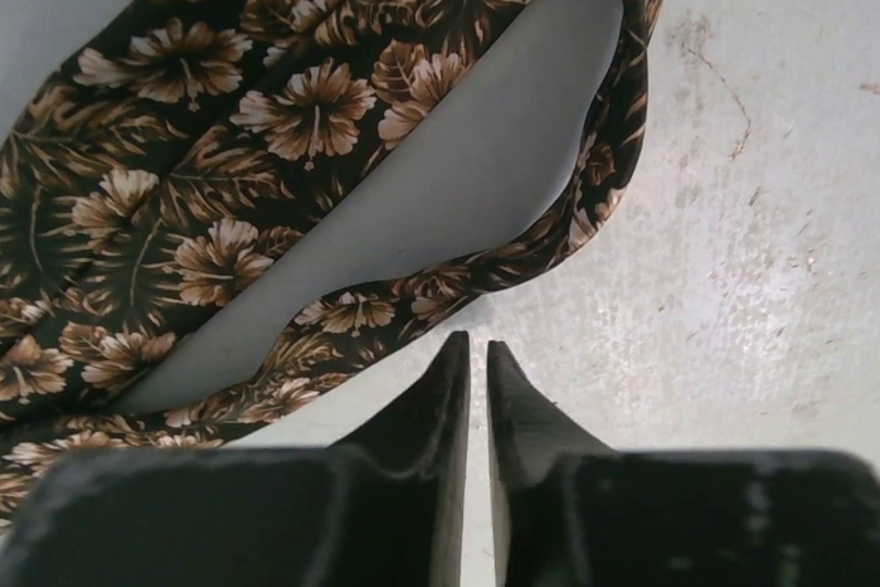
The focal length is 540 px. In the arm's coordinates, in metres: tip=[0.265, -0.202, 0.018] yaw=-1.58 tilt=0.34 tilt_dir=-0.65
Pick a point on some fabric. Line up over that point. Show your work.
Fabric: pixel (199, 134)
Spot straight below the gripper: (467, 326)
Gap right in the picture ≈ -0.054 m
Gap up in the picture ≈ 0.065 m
Picture right, in the arm's axes = (cos(yaw), sin(yaw)) = (cos(-1.58), sin(-1.58)) = (-0.009, -1.000)
Picture up, in the arm's axes = (-sin(yaw), cos(yaw)) = (1.000, -0.009)
Move = gap right × picture right + gap up × picture up = -0.054 × (-0.009, -1.000) + 0.065 × (1.000, -0.009) = (0.065, 0.053) m
Goal = tip + move = (0.265, -0.202) + (0.065, 0.053) = (0.330, -0.149) m
Length of the move = √(0.065² + 0.053²) = 0.084 m
Lined up to begin with (within 0.02 m)? 0.084 ≥ 0.02, so no
